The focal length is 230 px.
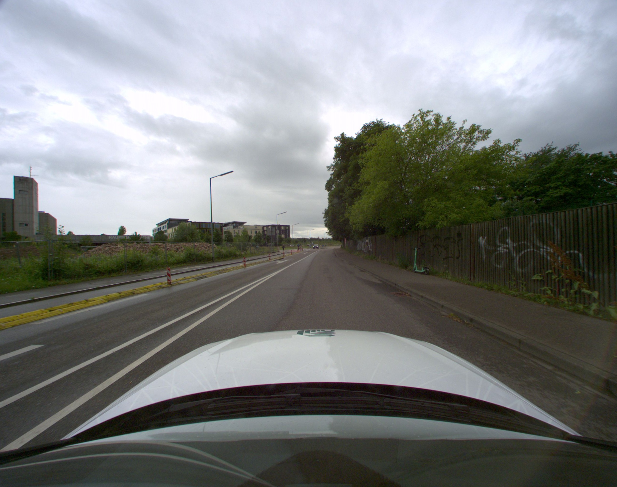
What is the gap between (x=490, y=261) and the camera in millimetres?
7174

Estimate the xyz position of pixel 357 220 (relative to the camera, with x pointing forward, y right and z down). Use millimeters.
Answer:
(12744, 2493, -1199)

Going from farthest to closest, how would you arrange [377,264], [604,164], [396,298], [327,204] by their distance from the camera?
[604,164] → [327,204] → [377,264] → [396,298]

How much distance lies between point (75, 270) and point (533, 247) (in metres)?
18.3

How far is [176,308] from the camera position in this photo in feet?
18.9

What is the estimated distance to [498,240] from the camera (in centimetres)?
684

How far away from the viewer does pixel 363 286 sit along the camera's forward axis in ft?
28.6

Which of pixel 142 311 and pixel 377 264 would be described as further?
pixel 377 264

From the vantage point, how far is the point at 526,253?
5982mm

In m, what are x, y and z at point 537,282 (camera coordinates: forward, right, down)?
(5.67, 5.53, 0.97)

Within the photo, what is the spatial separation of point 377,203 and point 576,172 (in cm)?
5423

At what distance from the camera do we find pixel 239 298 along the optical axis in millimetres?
6648

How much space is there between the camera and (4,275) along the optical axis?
12.1m

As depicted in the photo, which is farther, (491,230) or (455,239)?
(455,239)

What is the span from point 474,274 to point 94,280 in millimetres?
16794

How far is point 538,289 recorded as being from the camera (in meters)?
5.65

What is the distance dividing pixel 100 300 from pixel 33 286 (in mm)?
5170

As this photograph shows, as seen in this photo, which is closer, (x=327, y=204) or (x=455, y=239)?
(x=455, y=239)

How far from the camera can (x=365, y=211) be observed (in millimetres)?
11643

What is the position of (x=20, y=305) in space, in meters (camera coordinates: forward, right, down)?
(6.97, -8.82, 1.90)

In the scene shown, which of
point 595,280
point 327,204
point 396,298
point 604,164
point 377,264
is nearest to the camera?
point 595,280

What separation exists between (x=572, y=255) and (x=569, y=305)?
1064 millimetres

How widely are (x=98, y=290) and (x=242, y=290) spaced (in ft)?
21.2
